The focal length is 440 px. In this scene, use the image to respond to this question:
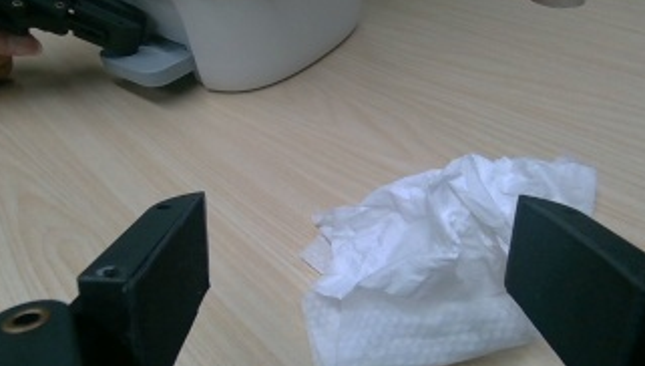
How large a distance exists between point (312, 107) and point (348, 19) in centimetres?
10.0

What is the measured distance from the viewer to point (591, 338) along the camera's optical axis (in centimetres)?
7.6

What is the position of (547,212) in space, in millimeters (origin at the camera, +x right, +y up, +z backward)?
(46, -6, -89)

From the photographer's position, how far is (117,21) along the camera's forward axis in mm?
278

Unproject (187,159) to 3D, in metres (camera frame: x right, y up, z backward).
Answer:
(-0.080, 0.014, -0.259)

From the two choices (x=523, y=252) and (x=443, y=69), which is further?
(x=443, y=69)

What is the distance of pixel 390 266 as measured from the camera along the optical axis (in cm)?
15.8

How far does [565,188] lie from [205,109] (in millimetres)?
224

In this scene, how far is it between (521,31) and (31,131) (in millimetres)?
378

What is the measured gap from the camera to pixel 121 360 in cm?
6.6

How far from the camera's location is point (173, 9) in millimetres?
275

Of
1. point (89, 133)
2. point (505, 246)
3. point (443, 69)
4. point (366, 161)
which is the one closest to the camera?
point (505, 246)

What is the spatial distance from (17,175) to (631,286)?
0.972ft

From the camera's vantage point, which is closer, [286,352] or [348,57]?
[286,352]

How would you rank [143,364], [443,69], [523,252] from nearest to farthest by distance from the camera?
[143,364]
[523,252]
[443,69]

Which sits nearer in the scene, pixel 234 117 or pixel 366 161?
pixel 366 161

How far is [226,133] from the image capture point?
276 millimetres

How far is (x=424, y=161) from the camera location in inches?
9.81

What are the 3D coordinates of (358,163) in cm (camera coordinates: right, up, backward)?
(2.0, 1.1, -24.9)

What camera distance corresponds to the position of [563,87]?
11.77 inches

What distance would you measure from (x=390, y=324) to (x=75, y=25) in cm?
26.2

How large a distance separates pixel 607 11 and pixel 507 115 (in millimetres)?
201

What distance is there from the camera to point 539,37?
1.159ft
